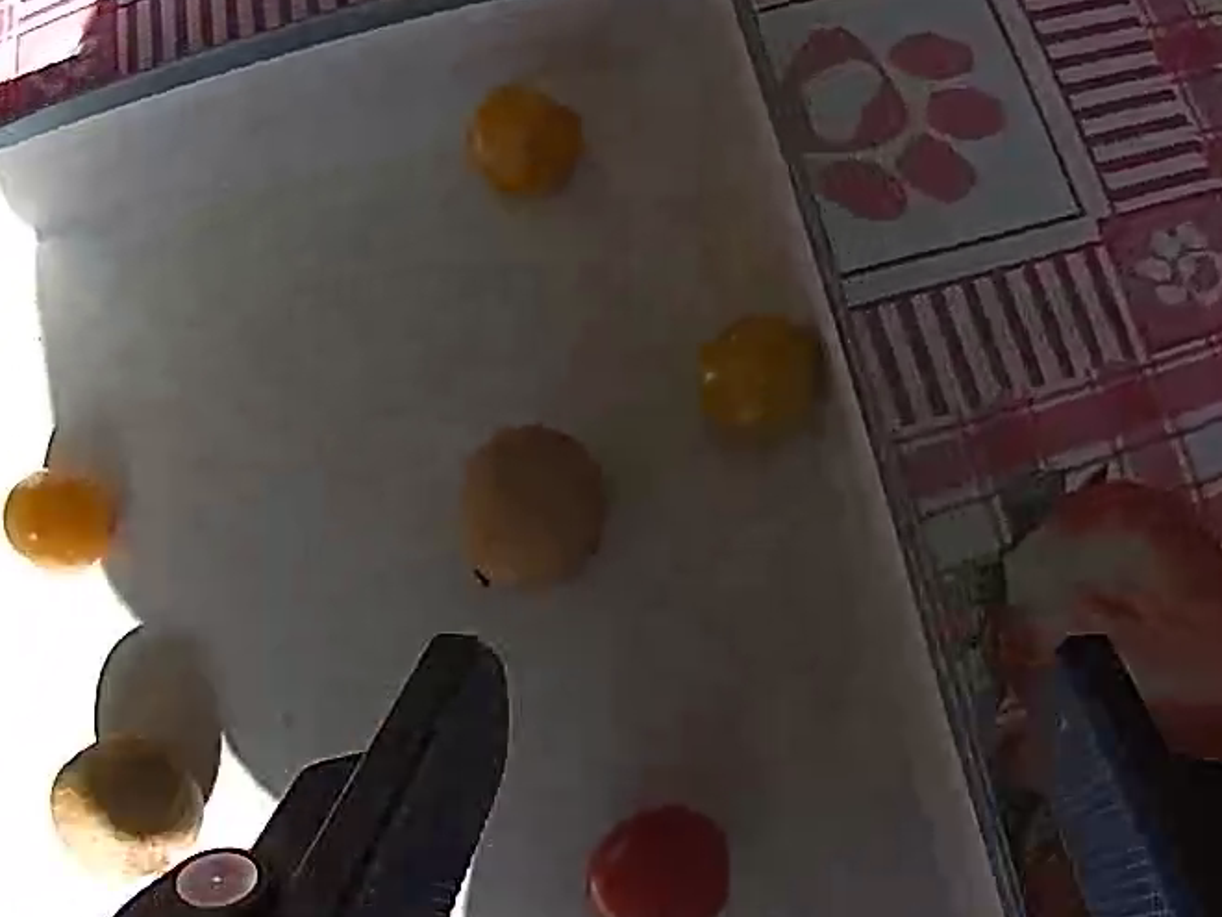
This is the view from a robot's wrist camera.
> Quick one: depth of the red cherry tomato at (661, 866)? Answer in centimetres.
It's about 16.6 cm away.
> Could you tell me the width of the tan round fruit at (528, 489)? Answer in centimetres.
Around 2.3 cm, I'd say.
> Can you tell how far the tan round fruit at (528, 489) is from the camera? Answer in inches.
About 7.0 in.
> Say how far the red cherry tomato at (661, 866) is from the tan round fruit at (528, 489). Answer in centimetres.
It's about 6.3 cm.
